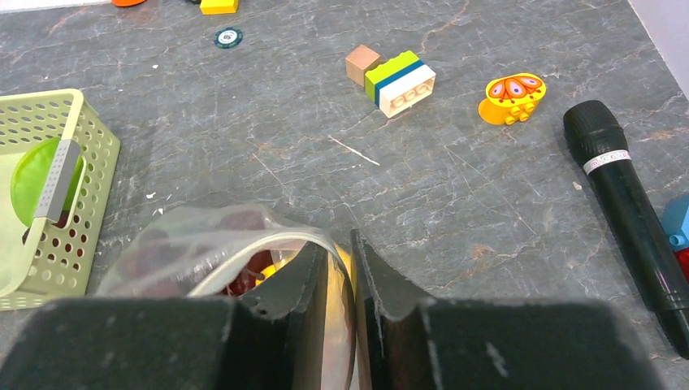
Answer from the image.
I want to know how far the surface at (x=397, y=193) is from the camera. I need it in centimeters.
36.3

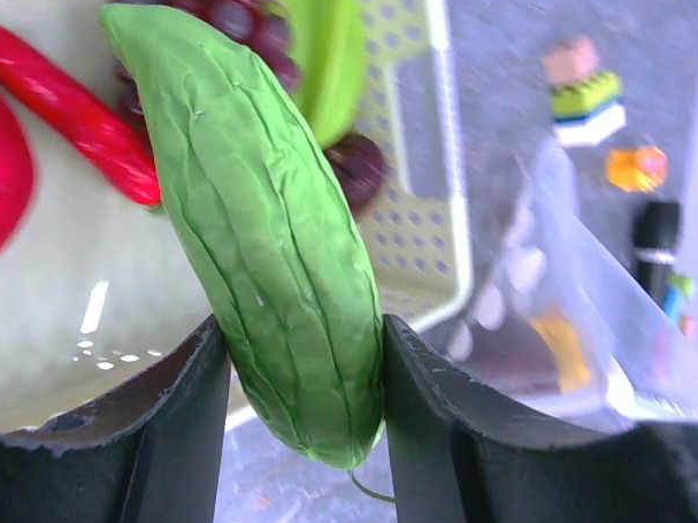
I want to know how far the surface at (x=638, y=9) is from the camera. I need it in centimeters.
56.7

